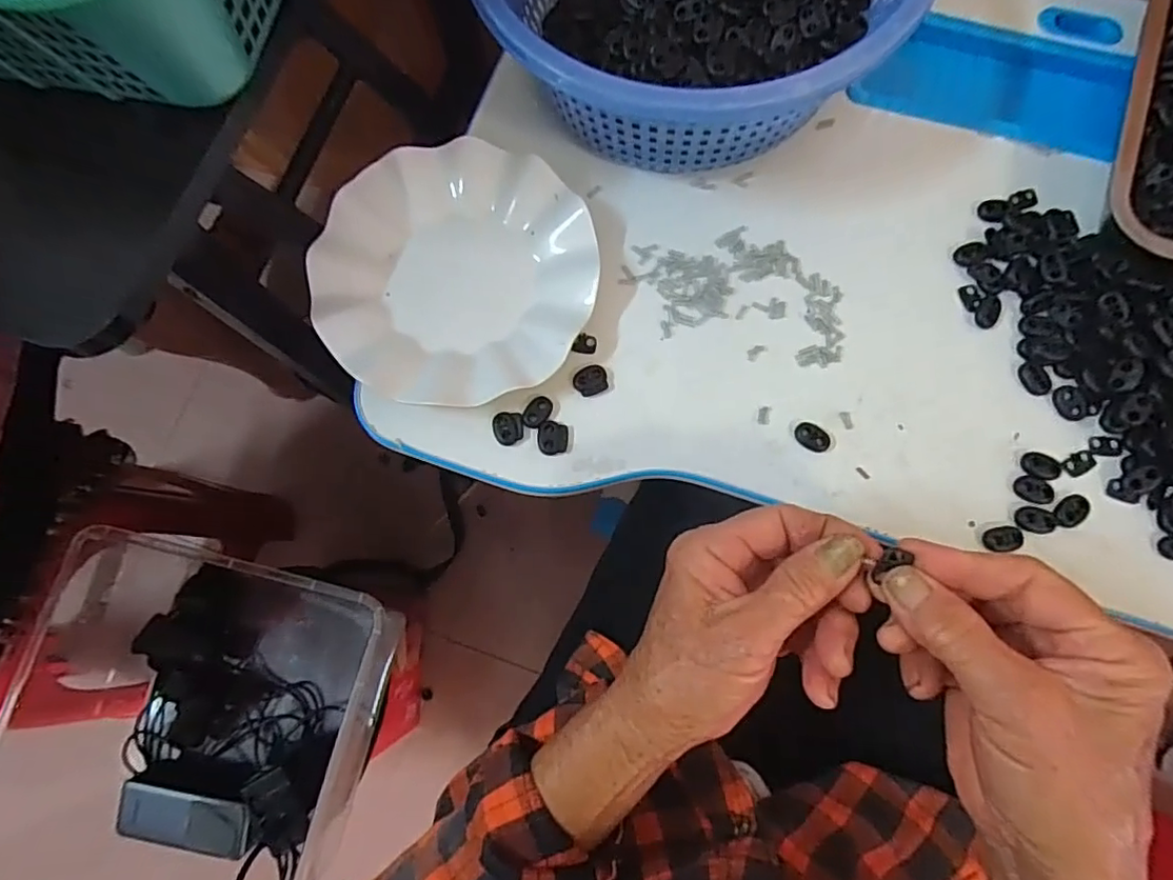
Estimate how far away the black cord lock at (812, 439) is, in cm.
37.7
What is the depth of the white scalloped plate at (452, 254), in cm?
40.2
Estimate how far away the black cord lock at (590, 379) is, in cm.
39.3
